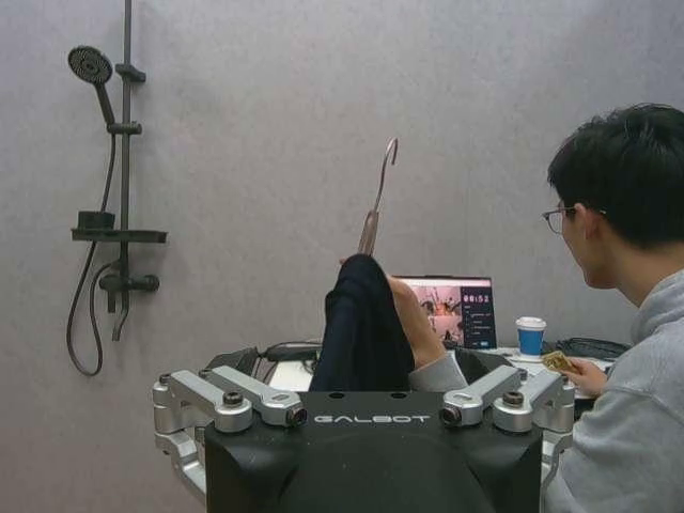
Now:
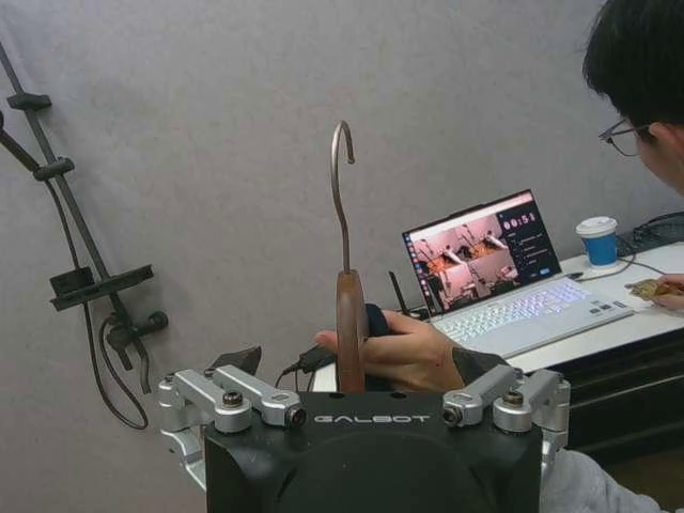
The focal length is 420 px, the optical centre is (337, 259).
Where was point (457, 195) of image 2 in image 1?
[434, 267]
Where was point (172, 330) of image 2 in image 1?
[158, 296]
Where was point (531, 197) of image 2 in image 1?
[490, 284]
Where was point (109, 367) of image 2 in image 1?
[91, 306]
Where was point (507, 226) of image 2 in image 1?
[465, 298]
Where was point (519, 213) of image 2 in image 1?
[478, 292]
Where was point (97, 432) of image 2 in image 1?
[44, 366]
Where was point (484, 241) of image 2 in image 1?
[445, 304]
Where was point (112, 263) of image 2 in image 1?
[134, 219]
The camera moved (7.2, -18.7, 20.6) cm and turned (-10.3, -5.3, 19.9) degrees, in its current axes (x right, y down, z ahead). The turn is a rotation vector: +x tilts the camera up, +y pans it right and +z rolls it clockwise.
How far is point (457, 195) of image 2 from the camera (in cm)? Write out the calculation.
In image 1: (434, 267)
Lens distortion: small
Without the rotation = (434, 267) rotated by (10.3, 5.3, -19.9) degrees = (461, 149)
Disparity in y = 149 − 195 = -46 px
Pixels from centre = 149 − 259 = -110 px
Depth = (focal length × move down − pixels from centre × move ahead) / disparity = (420 × (-18.7) − (-110) × 20.6) / (-46) = (-7854 − (-2266)) / (-46) = -5588 / (-46) = 121.5 cm
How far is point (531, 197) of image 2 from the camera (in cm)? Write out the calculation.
In image 1: (490, 284)
Lens distortion: small
Without the rotation = (490, 284) rotated by (10.3, 5.3, -19.9) degrees = (524, 145)
Disparity in y = 145 − 197 = -52 px
Pixels from centre = 145 − 259 = -114 px
Depth = (focal length × move down − pixels from centre × move ahead) / disparity = (420 × (-18.7) − (-114) × 20.6) / (-52) = (-7854 − (-2348.4)) / (-52) = -5505.6 / (-52) = 105.9 cm
